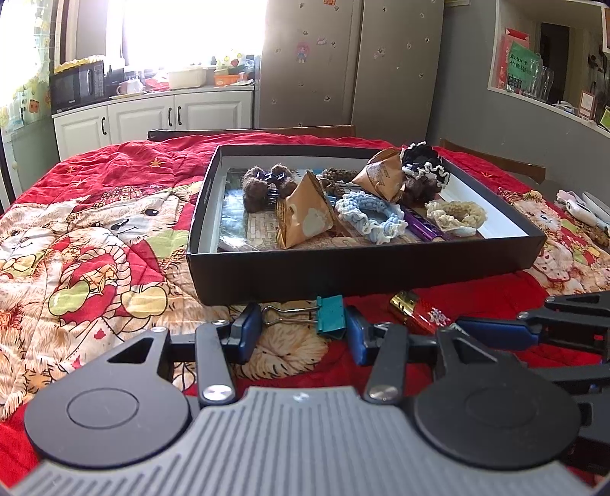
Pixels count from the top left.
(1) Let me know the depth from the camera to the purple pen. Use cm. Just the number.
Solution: 25
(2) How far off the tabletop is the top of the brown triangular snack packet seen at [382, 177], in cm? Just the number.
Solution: 6
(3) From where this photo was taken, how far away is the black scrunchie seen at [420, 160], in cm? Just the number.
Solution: 30
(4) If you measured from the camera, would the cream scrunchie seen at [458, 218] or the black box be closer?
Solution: black box
